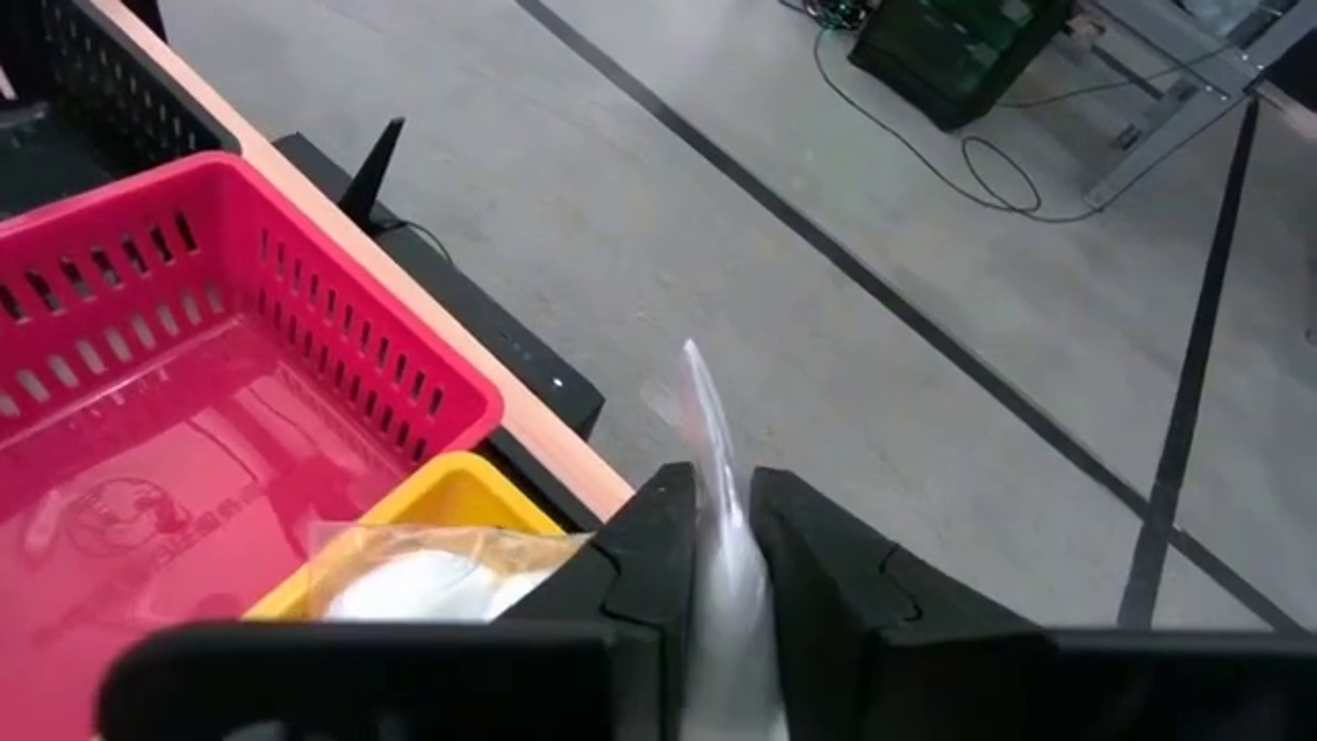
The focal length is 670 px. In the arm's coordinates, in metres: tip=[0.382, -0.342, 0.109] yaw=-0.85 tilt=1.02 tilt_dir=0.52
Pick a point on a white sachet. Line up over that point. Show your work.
White sachet: at (708, 495)
Going straight down, the gripper lands at: (571, 653)
Gap right in the picture ≈ -0.006 m (measured in the arm's xy plane; from this camera angle, the point appears right of the landing spot)
Gap up in the picture ≈ -0.005 m (measured in the arm's xy plane; from this camera angle, the point appears above the landing spot)
Picture right, in the arm's axes = (cos(yaw), sin(yaw)) = (cos(-0.85), sin(-0.85)) = (0.660, -0.751)
Picture up, in the arm's axes = (-sin(yaw), cos(yaw)) = (0.751, 0.660)
Move = gap right * picture right + gap up * picture up = -0.006 * (0.660, -0.751) + (-0.005) * (0.751, 0.660) = (-0.008, 0.001) m
Target = tip + move = (0.382, -0.342) + (-0.008, 0.001) = (0.374, -0.341) m
Distance to move = sqrt((-0.008)^2 + 0.001^2) = 0.008 m
Lined up to begin with (within 0.02 m)? 0.008 < 0.02, so yes
